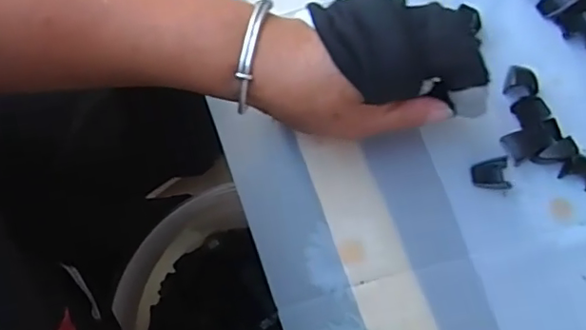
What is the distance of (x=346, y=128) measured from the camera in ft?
1.035

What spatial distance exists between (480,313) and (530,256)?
1.85 inches

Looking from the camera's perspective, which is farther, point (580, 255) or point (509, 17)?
point (509, 17)

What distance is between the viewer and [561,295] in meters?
0.337

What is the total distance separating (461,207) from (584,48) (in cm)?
14.6

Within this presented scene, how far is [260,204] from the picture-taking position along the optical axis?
362 mm

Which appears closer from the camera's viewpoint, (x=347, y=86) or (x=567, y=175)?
(x=347, y=86)

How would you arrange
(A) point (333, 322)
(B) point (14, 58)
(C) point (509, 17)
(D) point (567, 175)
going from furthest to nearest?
(C) point (509, 17) → (D) point (567, 175) → (A) point (333, 322) → (B) point (14, 58)

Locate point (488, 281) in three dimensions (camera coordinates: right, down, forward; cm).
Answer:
(11.1, 6.7, 33.3)

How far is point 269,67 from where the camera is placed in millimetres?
298

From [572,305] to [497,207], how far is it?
68 mm

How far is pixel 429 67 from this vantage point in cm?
30.2

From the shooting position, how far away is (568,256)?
0.346 metres

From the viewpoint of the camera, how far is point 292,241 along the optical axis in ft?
1.130

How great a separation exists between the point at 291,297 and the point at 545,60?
0.753 ft

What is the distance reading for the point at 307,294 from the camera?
340mm

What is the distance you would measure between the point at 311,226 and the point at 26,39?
0.613 ft

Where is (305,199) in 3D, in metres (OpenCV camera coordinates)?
(0.007, 0.021, 0.340)

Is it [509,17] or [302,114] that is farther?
[509,17]

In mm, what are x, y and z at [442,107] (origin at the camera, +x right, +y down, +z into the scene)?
(82, -31, 324)

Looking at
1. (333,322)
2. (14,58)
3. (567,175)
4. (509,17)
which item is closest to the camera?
(14,58)

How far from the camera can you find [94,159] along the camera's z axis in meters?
0.401

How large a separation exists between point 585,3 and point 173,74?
0.280 meters
